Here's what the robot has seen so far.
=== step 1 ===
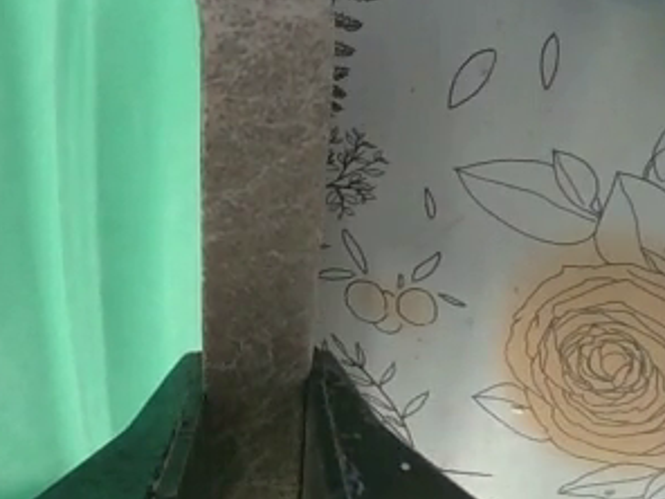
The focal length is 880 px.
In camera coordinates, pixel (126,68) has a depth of 14.1 cm.
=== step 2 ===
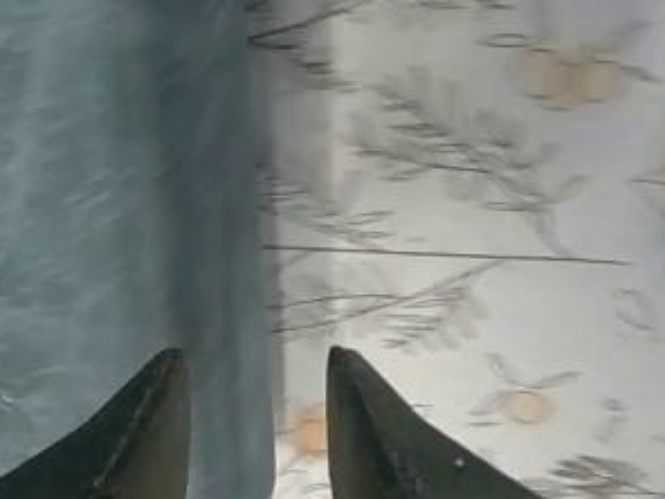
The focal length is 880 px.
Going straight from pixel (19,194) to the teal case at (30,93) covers 1.8 cm.
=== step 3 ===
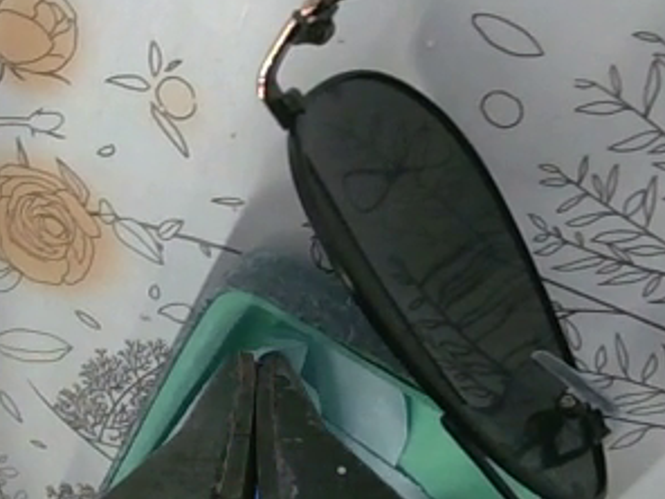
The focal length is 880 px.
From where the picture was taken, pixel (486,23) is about 13.3 cm away.
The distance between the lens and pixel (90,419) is 19.4 cm.
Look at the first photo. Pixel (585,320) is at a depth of 16.2 cm.
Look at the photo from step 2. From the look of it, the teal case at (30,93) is 13.8 cm from the camera.
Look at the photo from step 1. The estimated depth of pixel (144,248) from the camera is 15.2 cm.
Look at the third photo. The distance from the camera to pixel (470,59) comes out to 13.6 cm.
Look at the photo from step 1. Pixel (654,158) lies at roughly 14.7 cm from the camera.
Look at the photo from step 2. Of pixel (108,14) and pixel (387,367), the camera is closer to pixel (108,14).
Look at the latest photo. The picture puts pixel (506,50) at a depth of 13.4 cm.
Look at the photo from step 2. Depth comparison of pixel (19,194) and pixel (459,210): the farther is pixel (459,210).
